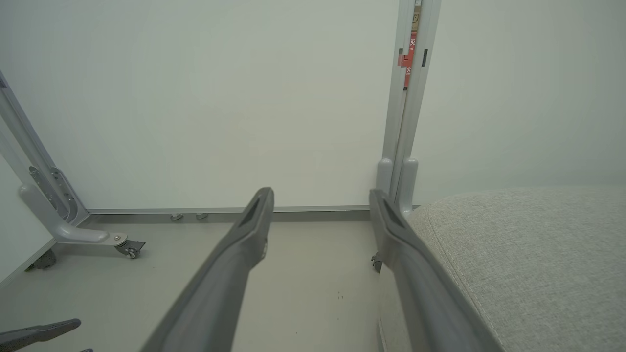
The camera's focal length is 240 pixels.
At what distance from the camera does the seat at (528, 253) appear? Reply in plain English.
In this image, the depth of the seat at (528, 253) is roughly 22.2 centimeters.

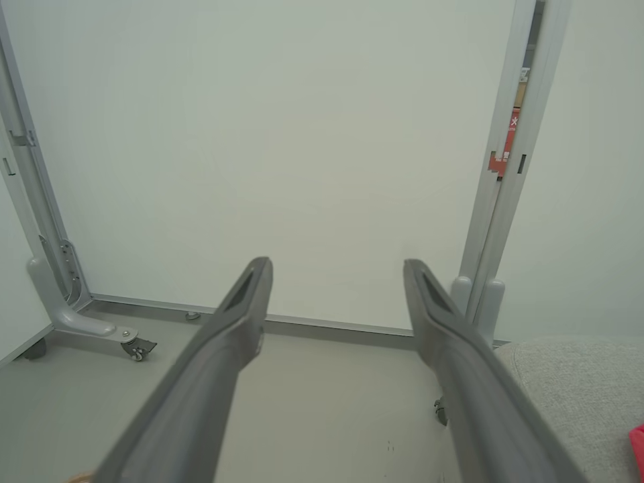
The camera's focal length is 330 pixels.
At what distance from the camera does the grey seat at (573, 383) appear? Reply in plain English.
In this image, the depth of the grey seat at (573, 383) is roughly 31.2 centimeters.

